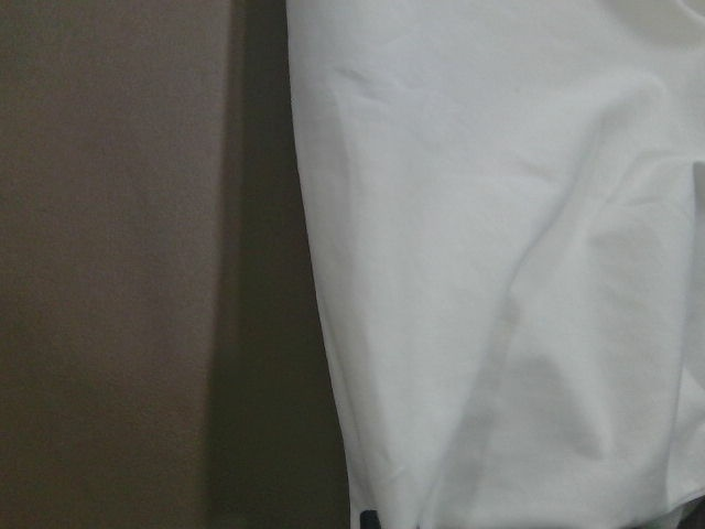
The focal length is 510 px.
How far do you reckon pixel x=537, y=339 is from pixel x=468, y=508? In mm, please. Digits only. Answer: 73
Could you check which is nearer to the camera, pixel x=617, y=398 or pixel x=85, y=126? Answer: pixel x=85, y=126
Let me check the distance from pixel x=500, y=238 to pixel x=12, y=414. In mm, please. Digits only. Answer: 179
